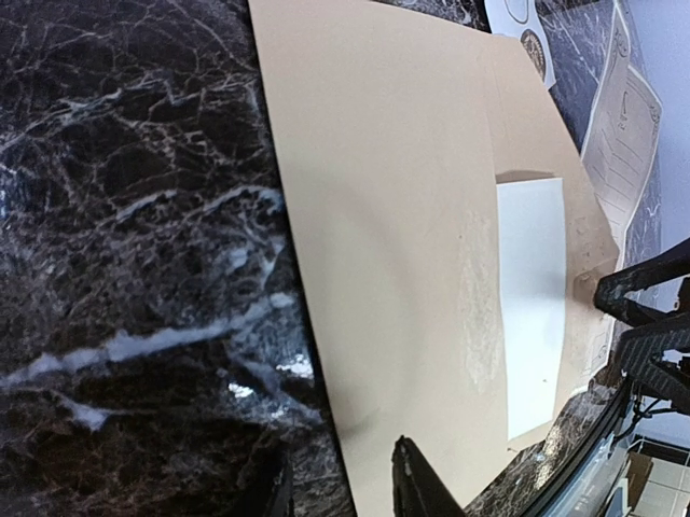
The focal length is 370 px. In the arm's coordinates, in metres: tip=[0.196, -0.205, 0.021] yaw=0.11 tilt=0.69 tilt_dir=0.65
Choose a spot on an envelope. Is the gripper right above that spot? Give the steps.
Envelope: pixel (403, 112)
Where the gripper would land: (322, 439)
Error right in the image ≈ 0.031 m
Error up in the image ≈ 0.098 m
Image right, in the arm's axes = (cos(yaw), sin(yaw)) = (cos(0.11), sin(0.11)) = (0.994, 0.110)
Image up, in the arm's axes = (-sin(yaw), cos(yaw)) = (-0.110, 0.994)
Move = error right × image right + error up × image up = 0.031 × (0.994, 0.110) + 0.098 × (-0.110, 0.994) = (0.020, 0.101) m
New position = tip + move = (0.196, -0.205) + (0.020, 0.101) = (0.216, -0.104) m
Length of the move = √(0.020² + 0.101²) = 0.103 m
Lined up (within 0.02 m)? 0.103 ≥ 0.02, so no
